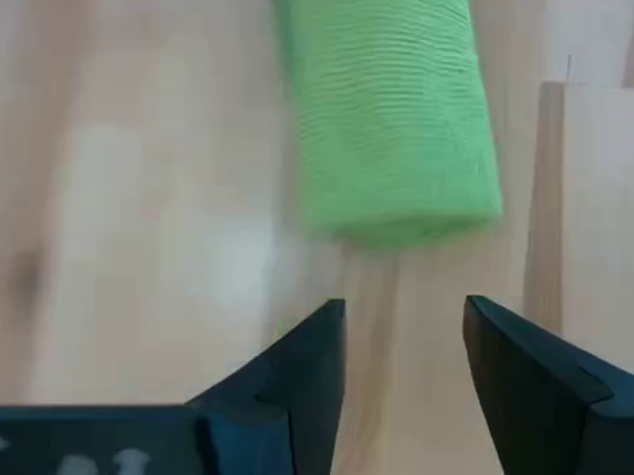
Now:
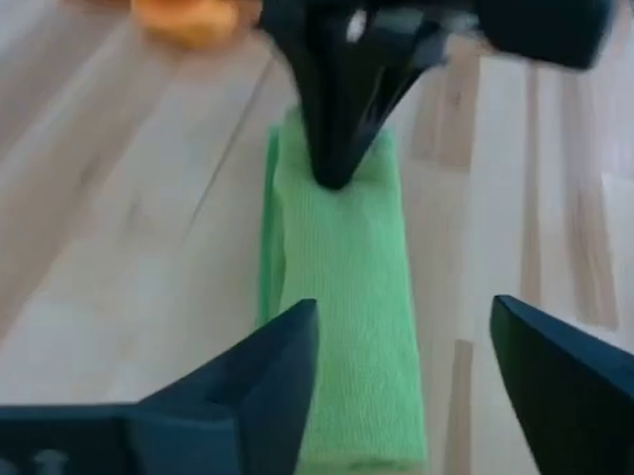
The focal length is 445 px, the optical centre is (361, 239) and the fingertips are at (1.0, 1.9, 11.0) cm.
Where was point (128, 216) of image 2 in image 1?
[135, 20]
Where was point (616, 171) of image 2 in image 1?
out of view
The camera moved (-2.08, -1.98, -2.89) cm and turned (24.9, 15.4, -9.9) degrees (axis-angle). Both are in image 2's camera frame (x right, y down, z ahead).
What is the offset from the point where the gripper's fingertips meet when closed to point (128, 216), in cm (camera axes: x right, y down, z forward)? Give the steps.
Same point in image 1: (135, 20)
Lens distortion: small
Without the rotation = (135, 20) rotated by (-24.9, -15.4, 9.9) degrees = (32, 166)
Shift in x = 32 - 128 = -96 px
Pixels from centre = 32 - 361 = -329 px
Depth = (focal length * move right - pixels from centre * move ahead) / shift = (445 * (-2.08) - (-329) * (-2.89)) / (-96) = (-925.6 - 950.81) / (-96) = -1876.41 / (-96) = 19.5 cm
Right of the camera = (x - centre x) * depth / focal length = (128 - 361) * 19.5 / 445 = -10.2 cm
Down from the camera = (y - centre y) * depth / focal length = (216 - 239) * 19.5 / 445 = -1.0 cm
Offset = (right, down, depth) - fingertips = (-10.2, -1.0, 19.5) - (1.0, 1.9, 11.0) = (-11.2, -2.9, 8.5) cm
If I closed now, would that point be between the fingertips? no
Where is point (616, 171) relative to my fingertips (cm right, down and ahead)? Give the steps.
Same point in image 1: out of view, so can't triangulate
Depth ~ 29.8 cm
Right of the camera ~ 17.3 cm
Down from the camera ~ -4.6 cm
Offset = (right, down, depth) - fingertips = (17.3, -4.6, 29.8) - (1.0, 1.9, 11.0) = (16.3, -6.5, 18.8) cm
If I closed now, would that point be between the fingertips? no
